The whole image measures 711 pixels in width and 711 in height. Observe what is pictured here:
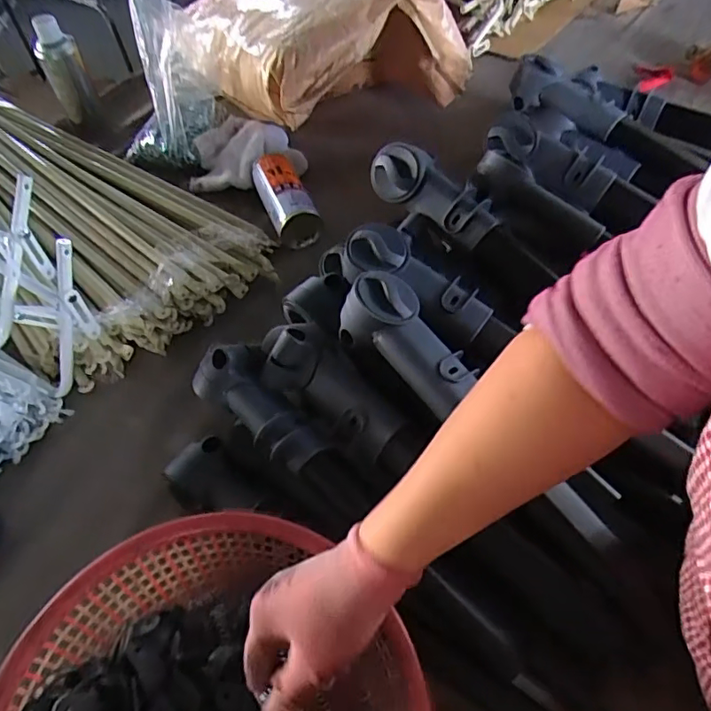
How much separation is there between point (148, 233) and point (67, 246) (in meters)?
0.21

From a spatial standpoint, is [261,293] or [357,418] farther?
[261,293]

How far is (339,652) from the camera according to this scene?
342 millimetres

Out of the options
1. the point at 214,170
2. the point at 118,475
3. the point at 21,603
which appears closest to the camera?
the point at 21,603

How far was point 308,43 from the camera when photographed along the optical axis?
746 mm

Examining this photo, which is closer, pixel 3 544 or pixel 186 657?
pixel 186 657

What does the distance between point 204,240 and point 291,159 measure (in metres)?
0.25

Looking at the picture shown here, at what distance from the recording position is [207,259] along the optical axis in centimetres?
73.1

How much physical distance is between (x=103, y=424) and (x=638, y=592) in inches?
22.43

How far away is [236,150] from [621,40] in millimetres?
846

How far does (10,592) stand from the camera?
0.54 metres

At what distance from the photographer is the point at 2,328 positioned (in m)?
0.62

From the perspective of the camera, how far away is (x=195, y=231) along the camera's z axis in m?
0.74

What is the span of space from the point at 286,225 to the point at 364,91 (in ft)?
1.35

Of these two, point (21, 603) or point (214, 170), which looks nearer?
point (21, 603)

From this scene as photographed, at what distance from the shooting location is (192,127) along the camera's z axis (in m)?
0.91

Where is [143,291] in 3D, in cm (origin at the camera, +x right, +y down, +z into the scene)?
(-27.1, -8.2, 71.1)

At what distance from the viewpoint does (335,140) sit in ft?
3.21

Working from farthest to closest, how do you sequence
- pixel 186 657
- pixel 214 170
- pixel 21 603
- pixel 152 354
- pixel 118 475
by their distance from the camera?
pixel 214 170, pixel 152 354, pixel 118 475, pixel 21 603, pixel 186 657

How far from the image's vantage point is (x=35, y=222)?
78.3 cm

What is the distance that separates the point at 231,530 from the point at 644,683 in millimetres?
344

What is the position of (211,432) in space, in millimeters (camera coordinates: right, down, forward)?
(-156, 83, 602)

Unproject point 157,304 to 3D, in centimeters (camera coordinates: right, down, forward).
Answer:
(-24.9, -6.4, 69.8)
